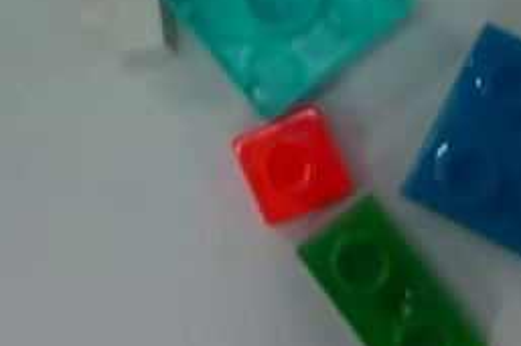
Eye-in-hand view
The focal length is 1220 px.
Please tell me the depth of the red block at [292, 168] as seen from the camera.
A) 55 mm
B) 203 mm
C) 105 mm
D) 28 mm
B)

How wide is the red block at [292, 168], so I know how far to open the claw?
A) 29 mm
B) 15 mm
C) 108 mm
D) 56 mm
B)

